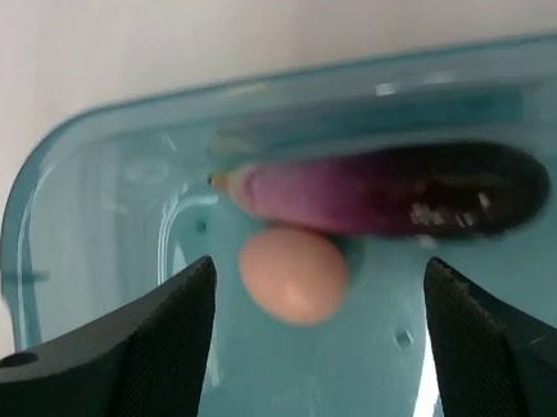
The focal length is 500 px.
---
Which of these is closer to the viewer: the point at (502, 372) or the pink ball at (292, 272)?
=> The point at (502, 372)
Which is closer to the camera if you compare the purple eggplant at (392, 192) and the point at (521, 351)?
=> The point at (521, 351)
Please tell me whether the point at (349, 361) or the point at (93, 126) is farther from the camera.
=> The point at (349, 361)
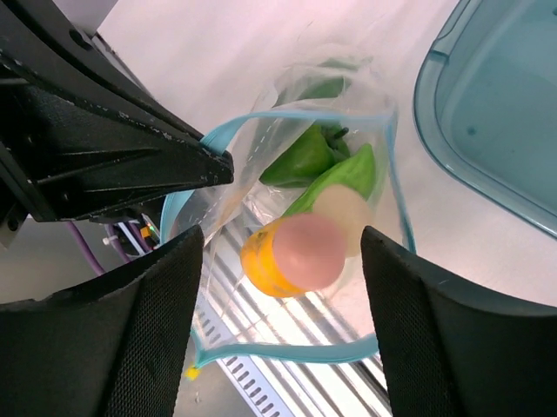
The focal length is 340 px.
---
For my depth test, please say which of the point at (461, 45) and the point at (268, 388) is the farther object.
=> The point at (268, 388)
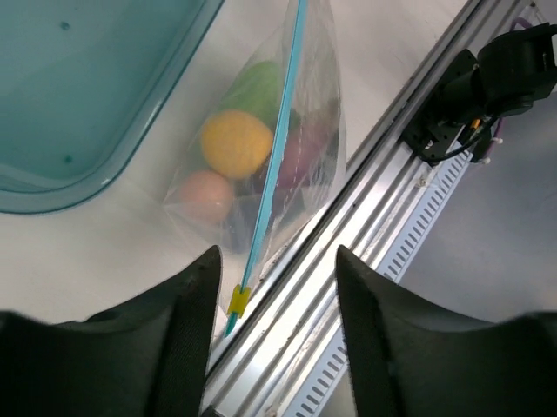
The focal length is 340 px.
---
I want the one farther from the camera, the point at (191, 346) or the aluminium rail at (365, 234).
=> The aluminium rail at (365, 234)
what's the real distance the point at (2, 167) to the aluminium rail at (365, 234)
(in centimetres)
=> ~39.1 cm
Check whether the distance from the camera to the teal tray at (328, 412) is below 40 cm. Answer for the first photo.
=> Yep
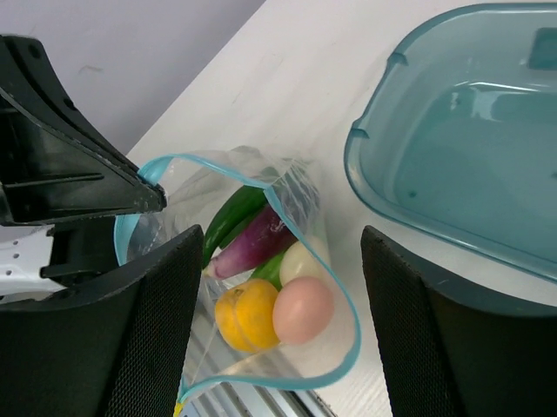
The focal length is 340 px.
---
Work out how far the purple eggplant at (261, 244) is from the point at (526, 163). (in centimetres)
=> ~28.2 cm
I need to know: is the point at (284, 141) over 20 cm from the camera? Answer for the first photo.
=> Yep
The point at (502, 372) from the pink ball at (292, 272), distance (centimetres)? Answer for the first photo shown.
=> ~14.4 cm
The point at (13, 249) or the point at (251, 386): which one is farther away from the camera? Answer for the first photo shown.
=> The point at (251, 386)
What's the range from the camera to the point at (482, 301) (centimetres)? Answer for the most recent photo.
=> ~7.8 cm
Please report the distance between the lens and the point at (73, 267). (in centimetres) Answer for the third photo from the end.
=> ~49.1 cm
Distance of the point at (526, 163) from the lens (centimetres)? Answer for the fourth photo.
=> ~34.5 cm
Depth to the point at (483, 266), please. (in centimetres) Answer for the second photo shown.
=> ~32.7 cm
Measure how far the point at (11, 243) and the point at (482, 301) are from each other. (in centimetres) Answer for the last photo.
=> ~46.3 cm
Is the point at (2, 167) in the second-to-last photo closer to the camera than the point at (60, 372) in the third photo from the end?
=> Nope
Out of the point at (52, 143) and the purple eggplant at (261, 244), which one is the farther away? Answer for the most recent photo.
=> The purple eggplant at (261, 244)
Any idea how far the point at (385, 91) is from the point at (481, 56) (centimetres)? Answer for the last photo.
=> ~11.9 cm
